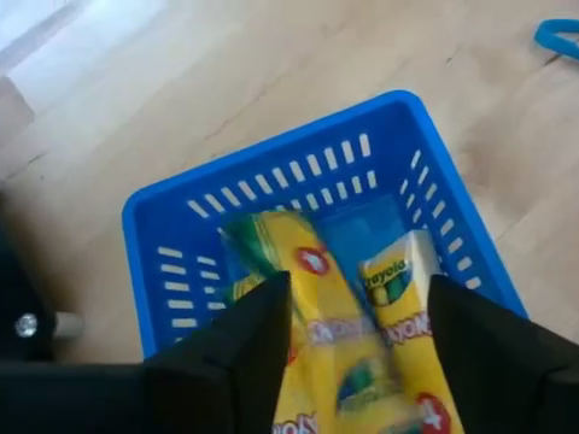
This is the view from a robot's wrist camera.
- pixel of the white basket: Not in the image
